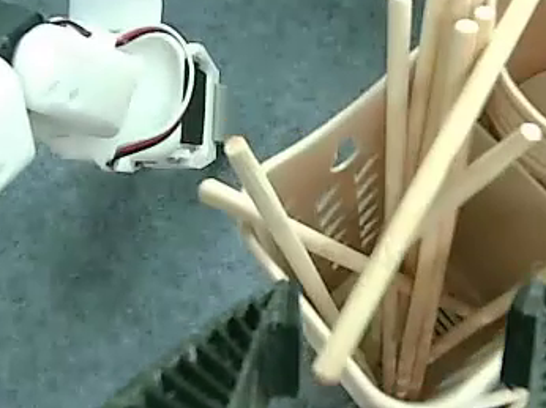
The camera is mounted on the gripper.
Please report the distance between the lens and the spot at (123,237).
13.8 inches
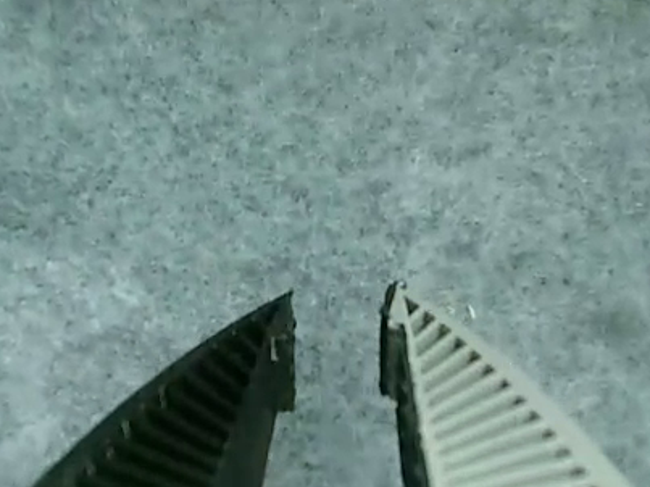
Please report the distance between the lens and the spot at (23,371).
5.7 inches
